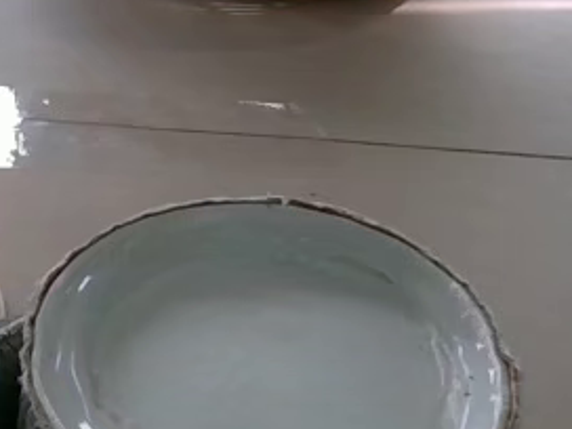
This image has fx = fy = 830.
Input: From this vantage point, how far off is pixel [236, 238]?
Output: 10.2 centimeters
Input: Give me the depth of pixel [390, 371].
Output: 8.8 centimeters
Input: Report the depth value at pixel [467, 381].
Output: 8.7 centimeters
Input: Give me the depth of pixel [331, 247].
Output: 10.2 centimeters
Input: Pixel [566, 91] — depth?
Output: 33.9 centimeters
Input: I need the actual distance from pixel [236, 238] to pixel [467, 381], not the on-screen one.
Output: 3.3 centimeters
